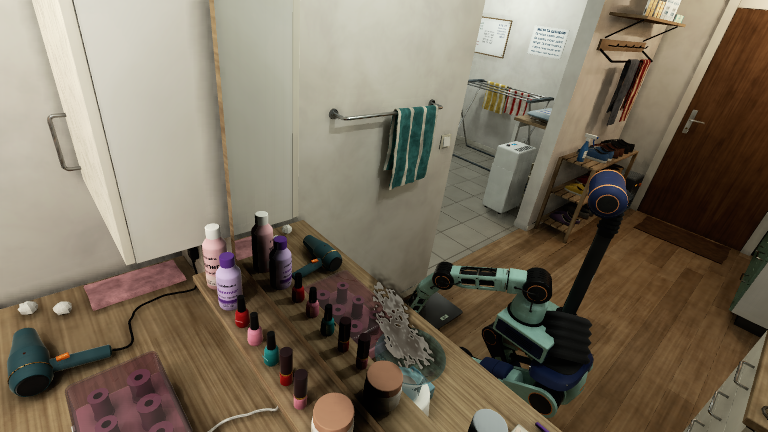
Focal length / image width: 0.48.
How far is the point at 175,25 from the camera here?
655mm

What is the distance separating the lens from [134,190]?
725mm

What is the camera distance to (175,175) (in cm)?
76.3

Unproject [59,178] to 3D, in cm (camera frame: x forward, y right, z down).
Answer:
(105.3, -88.4, -10.2)

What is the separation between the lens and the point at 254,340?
69.6cm

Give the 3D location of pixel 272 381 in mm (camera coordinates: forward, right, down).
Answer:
(647, -187, 277)

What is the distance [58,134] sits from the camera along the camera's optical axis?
3.314 ft

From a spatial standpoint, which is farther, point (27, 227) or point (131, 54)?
point (27, 227)

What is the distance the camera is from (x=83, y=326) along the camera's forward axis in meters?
1.051

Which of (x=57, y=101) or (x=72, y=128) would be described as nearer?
(x=72, y=128)

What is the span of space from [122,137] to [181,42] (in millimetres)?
195

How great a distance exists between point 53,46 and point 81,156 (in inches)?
10.22

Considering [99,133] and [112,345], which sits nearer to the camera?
[99,133]

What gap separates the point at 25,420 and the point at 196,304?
43.2 centimetres

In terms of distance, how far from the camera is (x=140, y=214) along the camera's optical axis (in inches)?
29.56

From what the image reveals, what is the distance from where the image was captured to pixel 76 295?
114.5cm

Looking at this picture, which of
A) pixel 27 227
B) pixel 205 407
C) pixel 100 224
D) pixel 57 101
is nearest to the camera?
pixel 205 407

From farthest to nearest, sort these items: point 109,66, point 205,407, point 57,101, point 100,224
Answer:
point 100,224
point 57,101
point 205,407
point 109,66

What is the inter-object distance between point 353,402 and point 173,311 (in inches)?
30.23

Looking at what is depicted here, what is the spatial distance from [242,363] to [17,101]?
0.841m

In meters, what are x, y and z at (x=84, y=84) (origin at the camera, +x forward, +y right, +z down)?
(0.610, -0.473, -0.208)

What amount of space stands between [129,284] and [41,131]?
48.5cm

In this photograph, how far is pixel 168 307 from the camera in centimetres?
114.6
